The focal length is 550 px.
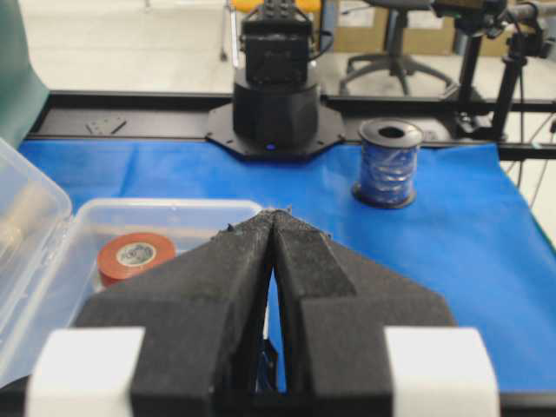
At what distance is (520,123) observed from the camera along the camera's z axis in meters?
0.879

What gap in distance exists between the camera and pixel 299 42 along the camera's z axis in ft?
2.218

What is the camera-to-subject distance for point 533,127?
2.942 ft

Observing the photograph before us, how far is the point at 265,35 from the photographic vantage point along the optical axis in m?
0.677

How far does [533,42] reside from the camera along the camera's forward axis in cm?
75.1

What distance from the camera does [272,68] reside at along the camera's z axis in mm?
697

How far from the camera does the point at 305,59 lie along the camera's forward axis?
0.694 meters
